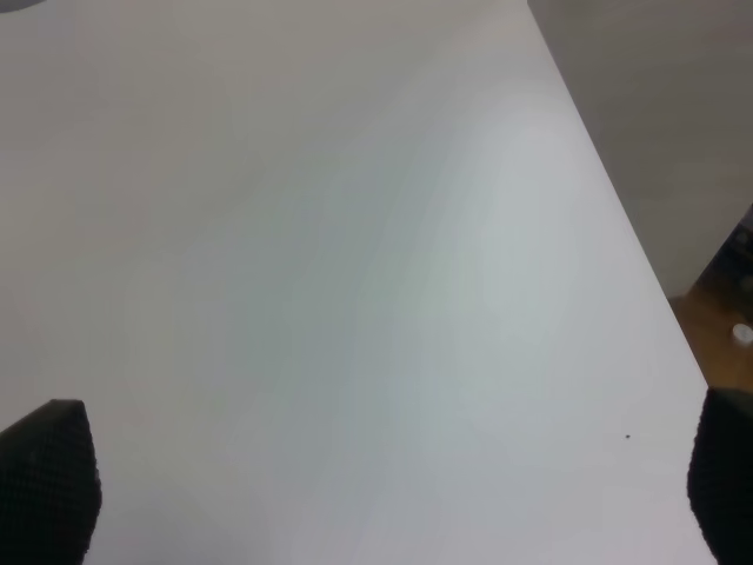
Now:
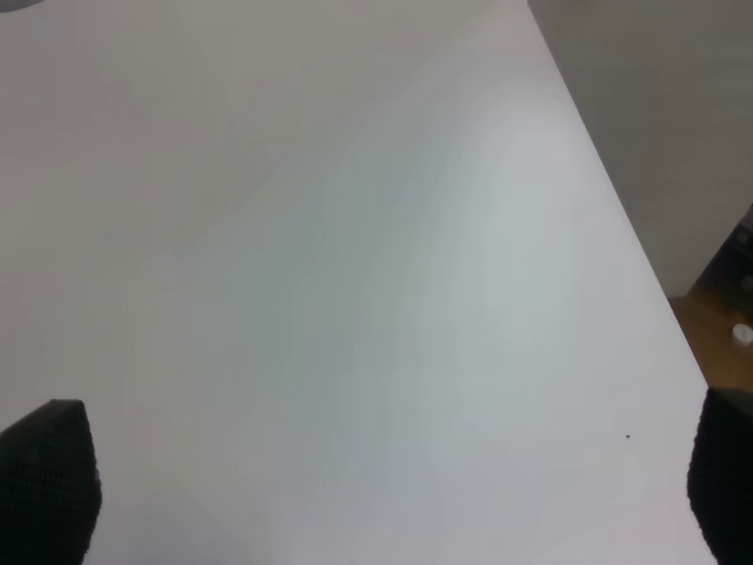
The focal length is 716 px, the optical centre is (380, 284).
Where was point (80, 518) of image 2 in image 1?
on the gripper
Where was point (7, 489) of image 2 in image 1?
on the gripper
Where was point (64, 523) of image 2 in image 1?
on the gripper
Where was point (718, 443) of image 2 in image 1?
on the gripper
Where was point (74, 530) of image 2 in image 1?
on the gripper
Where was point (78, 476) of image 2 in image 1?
on the gripper
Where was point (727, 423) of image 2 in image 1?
on the gripper
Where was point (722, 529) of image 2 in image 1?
on the gripper
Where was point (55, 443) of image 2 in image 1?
on the gripper
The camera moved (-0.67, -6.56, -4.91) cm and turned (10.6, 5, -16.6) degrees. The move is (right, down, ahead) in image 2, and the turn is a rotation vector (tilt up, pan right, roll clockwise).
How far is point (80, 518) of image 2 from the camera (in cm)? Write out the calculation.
Same point in image 1: it moves with the camera, so can't triangulate
Estimated depth: about 11.3 cm
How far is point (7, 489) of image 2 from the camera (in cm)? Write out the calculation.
Same point in image 1: it moves with the camera, so can't triangulate
Estimated depth: about 9.2 cm
